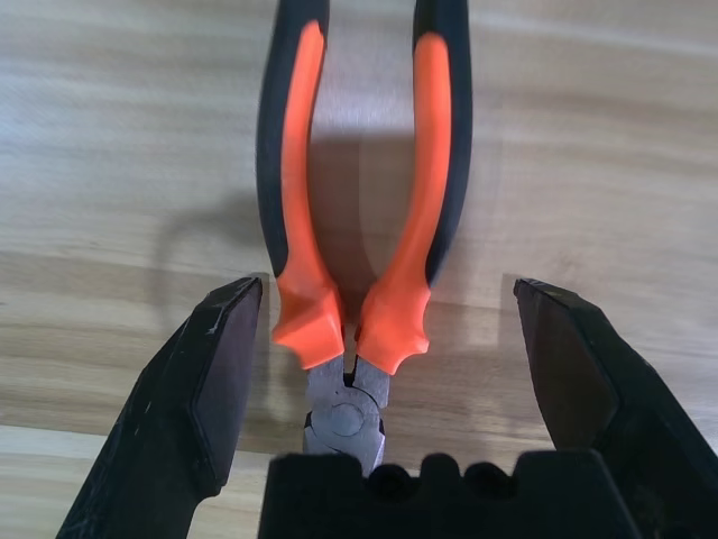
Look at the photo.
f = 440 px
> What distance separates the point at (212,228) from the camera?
13 cm
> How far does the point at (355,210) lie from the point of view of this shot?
14 cm
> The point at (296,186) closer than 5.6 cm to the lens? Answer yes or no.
no
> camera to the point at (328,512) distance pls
5 cm
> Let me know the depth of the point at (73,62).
13 cm
